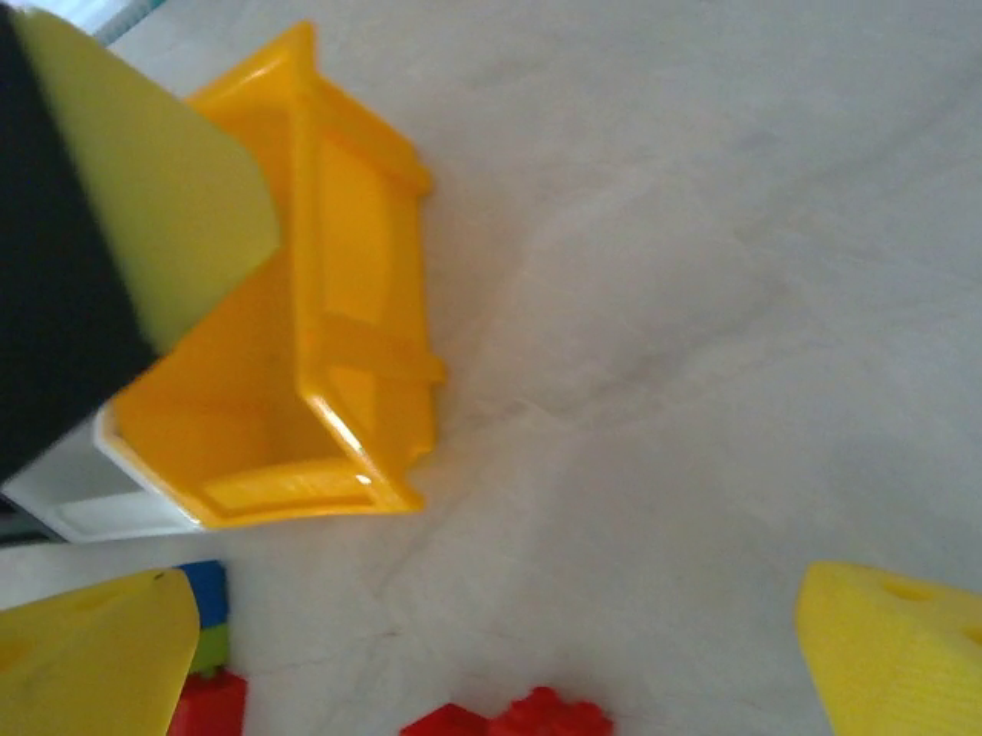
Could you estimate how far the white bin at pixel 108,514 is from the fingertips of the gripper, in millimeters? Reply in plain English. The white bin at pixel 108,514 is located 287 mm from the end effector's fingertips.
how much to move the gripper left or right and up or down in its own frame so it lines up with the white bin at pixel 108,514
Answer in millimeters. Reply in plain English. To line the gripper up with the white bin at pixel 108,514 in its own frame, it should move 193 mm left and 127 mm down.
